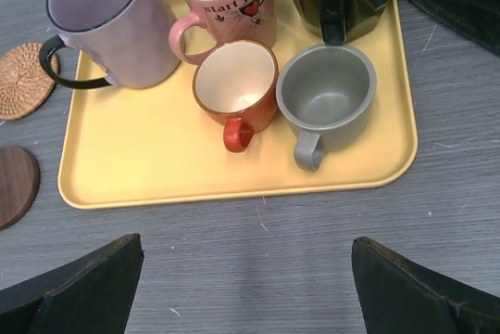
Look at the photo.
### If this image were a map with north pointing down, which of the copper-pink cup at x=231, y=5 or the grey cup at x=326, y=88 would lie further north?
The grey cup

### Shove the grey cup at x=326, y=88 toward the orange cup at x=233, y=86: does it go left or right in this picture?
Left

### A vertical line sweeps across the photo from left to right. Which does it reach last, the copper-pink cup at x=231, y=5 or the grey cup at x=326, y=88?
The grey cup

